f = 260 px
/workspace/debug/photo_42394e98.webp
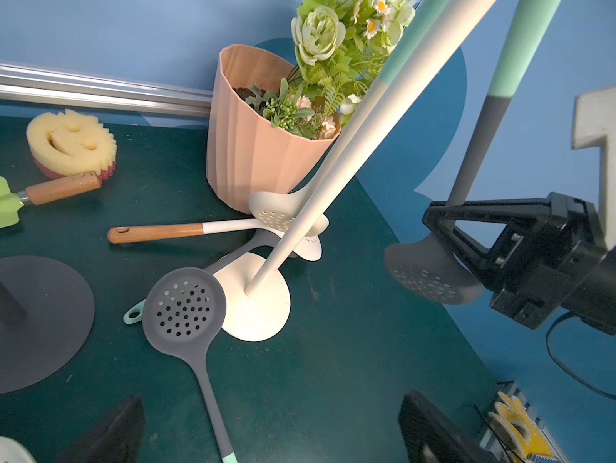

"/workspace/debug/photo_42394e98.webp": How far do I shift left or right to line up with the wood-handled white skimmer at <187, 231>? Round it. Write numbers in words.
Left twelve centimetres.
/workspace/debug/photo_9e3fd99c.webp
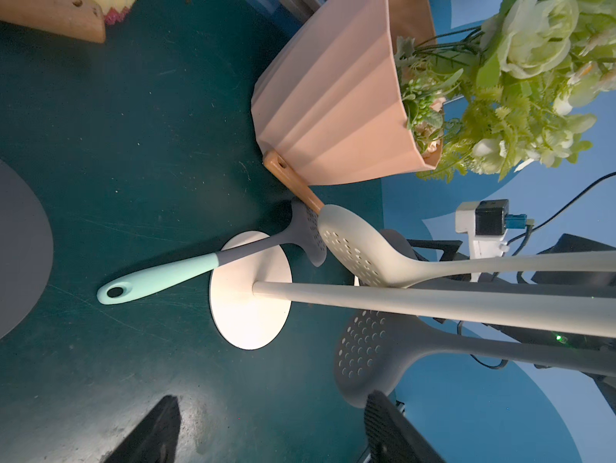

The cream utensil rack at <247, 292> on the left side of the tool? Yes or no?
Yes.
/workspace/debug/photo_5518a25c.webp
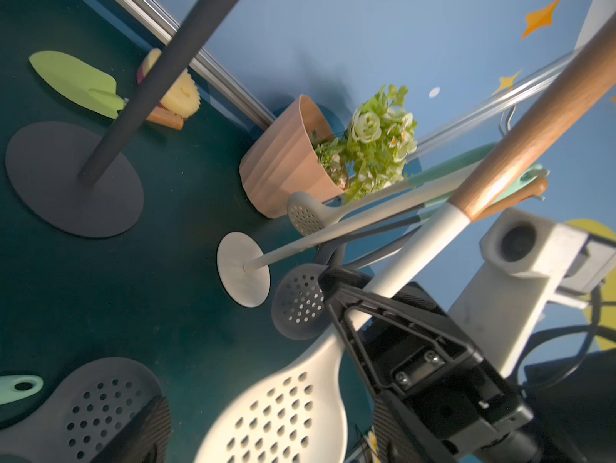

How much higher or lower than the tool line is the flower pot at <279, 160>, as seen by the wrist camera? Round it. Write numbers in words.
Up one centimetre.
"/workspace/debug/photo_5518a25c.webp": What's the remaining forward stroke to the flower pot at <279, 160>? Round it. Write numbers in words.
Forty-four centimetres.
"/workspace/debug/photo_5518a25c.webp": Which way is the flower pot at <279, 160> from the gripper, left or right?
Right.
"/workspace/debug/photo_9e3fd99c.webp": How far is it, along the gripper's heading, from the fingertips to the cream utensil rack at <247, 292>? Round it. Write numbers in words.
Twenty centimetres.
